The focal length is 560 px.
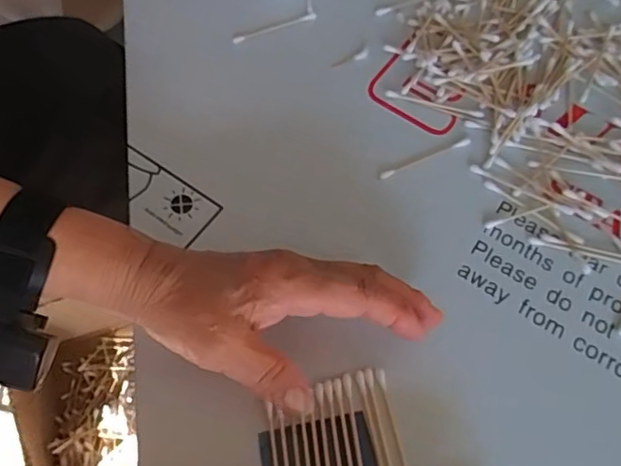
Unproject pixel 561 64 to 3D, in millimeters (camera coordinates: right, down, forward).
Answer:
(195, -131, 431)

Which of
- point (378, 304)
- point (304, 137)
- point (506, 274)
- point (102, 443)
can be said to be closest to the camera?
point (378, 304)

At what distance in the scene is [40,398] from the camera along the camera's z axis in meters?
0.716

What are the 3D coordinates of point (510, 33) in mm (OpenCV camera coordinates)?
(157, -157, 437)

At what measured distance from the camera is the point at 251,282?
0.267m

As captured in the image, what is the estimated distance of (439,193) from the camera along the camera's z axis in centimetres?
38.1

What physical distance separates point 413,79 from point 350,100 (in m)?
0.051

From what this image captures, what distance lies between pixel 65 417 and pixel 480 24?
64.2 centimetres

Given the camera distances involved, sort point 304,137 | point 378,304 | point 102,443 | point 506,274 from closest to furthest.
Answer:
1. point 378,304
2. point 506,274
3. point 304,137
4. point 102,443

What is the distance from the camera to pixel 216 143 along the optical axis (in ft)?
1.284

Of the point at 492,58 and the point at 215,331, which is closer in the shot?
the point at 215,331

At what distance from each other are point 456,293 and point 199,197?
0.176m

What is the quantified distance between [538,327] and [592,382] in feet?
0.138

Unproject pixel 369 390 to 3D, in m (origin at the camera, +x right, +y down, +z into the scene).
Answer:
(0.033, 0.089, 0.320)

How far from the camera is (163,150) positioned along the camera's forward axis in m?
0.383

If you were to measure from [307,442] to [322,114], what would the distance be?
8.74 inches

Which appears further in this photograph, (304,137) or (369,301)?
(304,137)

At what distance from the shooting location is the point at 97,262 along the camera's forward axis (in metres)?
0.267

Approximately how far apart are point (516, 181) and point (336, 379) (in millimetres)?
184

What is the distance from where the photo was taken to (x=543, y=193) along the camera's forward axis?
0.376m

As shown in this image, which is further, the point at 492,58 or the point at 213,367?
the point at 492,58

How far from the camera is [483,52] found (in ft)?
1.362

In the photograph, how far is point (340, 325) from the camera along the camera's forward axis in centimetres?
32.6
